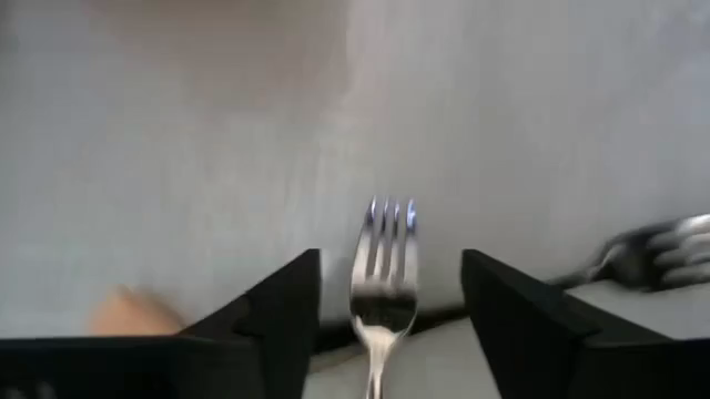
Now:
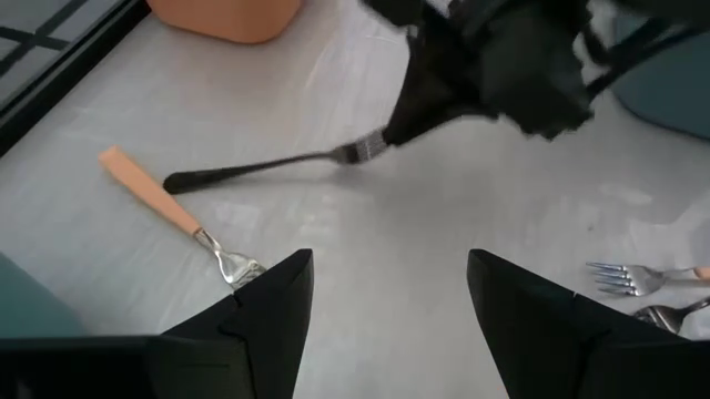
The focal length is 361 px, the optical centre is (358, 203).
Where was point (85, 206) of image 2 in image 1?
out of view
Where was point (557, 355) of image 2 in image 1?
on the gripper
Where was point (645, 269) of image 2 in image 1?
out of view
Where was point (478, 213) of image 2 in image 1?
out of view
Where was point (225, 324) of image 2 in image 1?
on the gripper
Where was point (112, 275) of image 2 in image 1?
out of view
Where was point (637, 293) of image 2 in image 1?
out of view
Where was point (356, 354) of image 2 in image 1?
out of view
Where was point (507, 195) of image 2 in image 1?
out of view
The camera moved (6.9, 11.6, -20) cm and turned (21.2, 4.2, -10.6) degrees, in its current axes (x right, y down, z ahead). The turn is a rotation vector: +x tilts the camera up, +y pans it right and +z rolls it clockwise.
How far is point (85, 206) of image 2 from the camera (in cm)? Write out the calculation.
Match in image 1: out of view, so can't triangulate
Depth ≈ 28.9 cm
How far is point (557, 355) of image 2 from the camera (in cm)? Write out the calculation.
Match in image 1: it moves with the camera, so can't triangulate
Depth ≈ 6.6 cm
